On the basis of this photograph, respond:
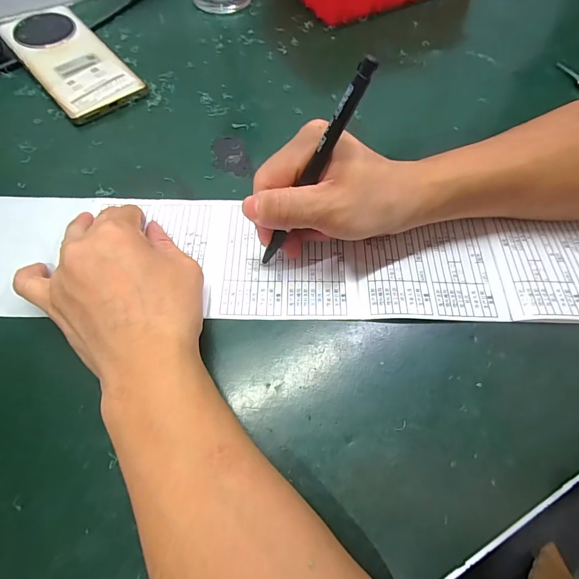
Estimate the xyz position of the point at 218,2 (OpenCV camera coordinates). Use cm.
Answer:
(-7.9, -31.9, 41.2)

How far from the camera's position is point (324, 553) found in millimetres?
143

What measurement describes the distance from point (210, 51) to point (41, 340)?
1.074 ft

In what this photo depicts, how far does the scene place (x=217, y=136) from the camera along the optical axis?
0.325 m

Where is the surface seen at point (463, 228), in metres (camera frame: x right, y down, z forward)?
(0.133, -0.046, 0.272)

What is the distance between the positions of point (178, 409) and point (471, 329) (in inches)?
7.38

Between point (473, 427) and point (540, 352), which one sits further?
point (540, 352)

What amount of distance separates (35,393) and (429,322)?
0.253 m

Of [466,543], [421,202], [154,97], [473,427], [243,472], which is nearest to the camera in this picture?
[243,472]

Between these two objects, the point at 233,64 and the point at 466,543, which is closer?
the point at 466,543

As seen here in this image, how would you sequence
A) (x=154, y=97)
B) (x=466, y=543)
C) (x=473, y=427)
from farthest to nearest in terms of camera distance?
(x=154, y=97)
(x=473, y=427)
(x=466, y=543)

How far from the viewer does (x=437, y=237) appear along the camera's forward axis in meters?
0.271

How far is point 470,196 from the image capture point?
23.6cm

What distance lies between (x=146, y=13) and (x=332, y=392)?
17.84 inches

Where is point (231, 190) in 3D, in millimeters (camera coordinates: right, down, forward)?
(-47, -79, 294)

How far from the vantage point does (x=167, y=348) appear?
185 millimetres

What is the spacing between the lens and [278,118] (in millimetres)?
337

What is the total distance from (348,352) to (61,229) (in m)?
0.236

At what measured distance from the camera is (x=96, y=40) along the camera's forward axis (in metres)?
0.370

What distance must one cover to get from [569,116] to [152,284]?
28.3 cm

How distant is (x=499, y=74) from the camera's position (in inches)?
14.77

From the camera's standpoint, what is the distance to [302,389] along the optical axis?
0.719 ft

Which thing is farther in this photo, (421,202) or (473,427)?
(421,202)
